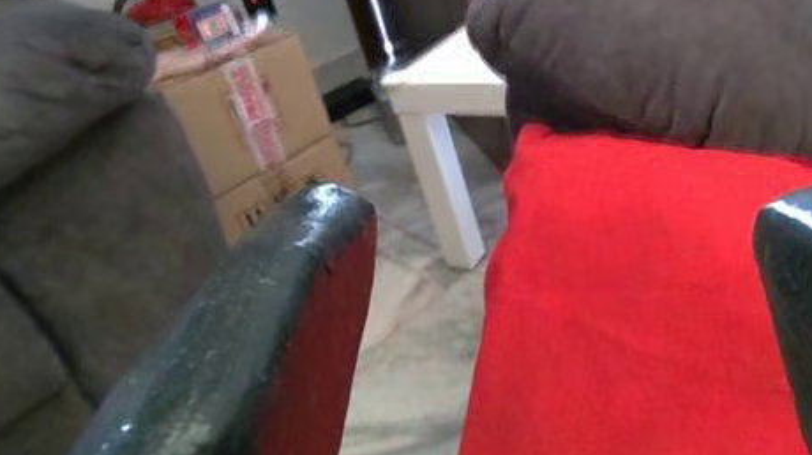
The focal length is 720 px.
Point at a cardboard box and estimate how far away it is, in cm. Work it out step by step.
Pixel: (251, 111)
Edge pixels: (227, 61), (278, 164)
Span in pixels = sqrt((278 - 227)**2 + (164 - 61)**2) = 115 px
Real span ~ 16.8 cm
Depth = focal length * real span / span in pixels = 720 * 16.8 / 115 = 105.2 cm
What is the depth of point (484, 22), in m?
0.537
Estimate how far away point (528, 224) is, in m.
0.465
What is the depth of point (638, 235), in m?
0.403
